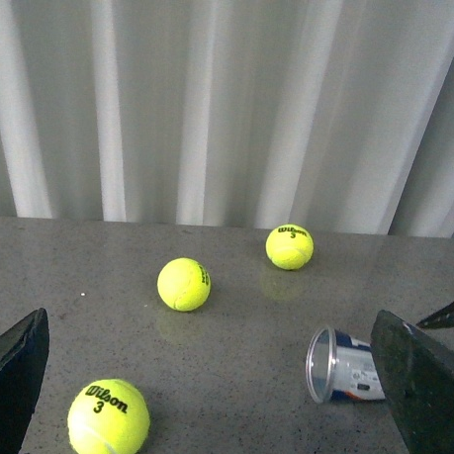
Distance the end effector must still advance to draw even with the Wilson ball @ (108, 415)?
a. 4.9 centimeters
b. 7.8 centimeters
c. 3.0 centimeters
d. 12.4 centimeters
d
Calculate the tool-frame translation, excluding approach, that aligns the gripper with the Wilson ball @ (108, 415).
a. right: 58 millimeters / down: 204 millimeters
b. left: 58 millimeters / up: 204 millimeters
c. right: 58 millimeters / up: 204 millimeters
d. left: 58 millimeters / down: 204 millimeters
d
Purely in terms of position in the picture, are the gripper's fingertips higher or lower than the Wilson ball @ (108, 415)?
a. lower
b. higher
b
